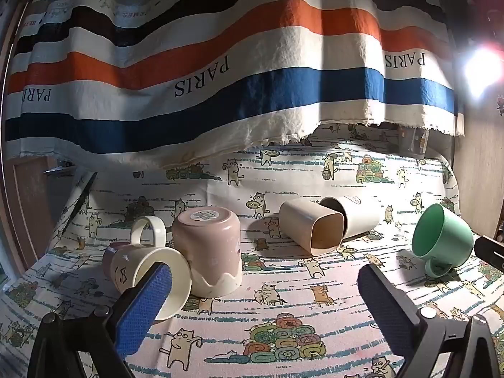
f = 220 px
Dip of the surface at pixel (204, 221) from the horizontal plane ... 2°
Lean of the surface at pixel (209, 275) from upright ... 1°
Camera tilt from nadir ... 76°
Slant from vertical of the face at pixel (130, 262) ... 56°
